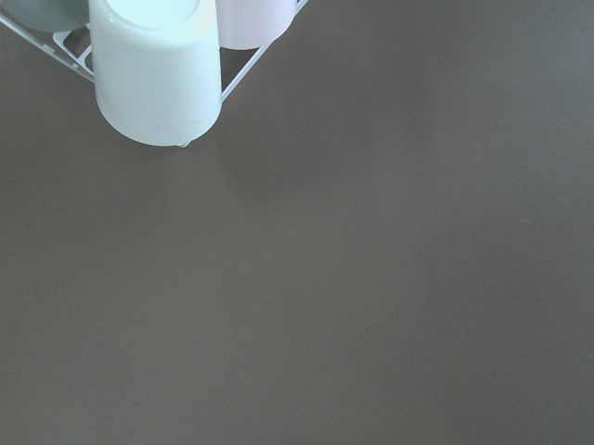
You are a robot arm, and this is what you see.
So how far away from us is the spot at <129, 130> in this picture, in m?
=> 0.253 meters.
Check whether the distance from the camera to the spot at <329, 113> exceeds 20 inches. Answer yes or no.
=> No.
